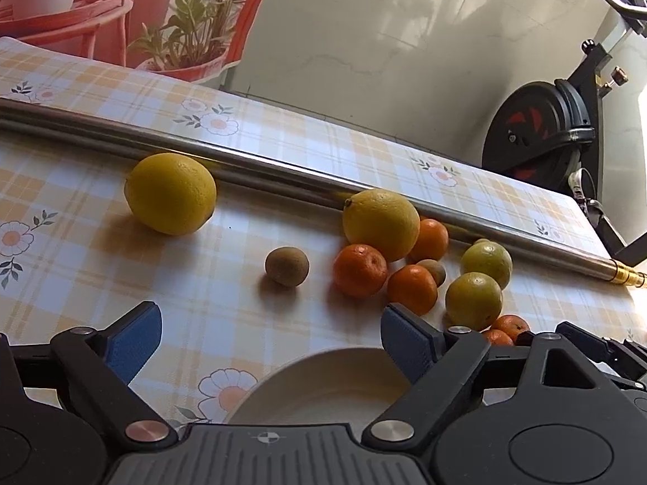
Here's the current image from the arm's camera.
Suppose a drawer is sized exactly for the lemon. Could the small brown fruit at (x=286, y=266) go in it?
yes

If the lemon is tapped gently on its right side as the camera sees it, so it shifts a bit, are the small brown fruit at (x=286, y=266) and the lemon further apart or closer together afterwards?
further apart

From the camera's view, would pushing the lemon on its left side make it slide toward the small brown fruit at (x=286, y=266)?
yes

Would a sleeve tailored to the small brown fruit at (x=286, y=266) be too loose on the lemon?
no

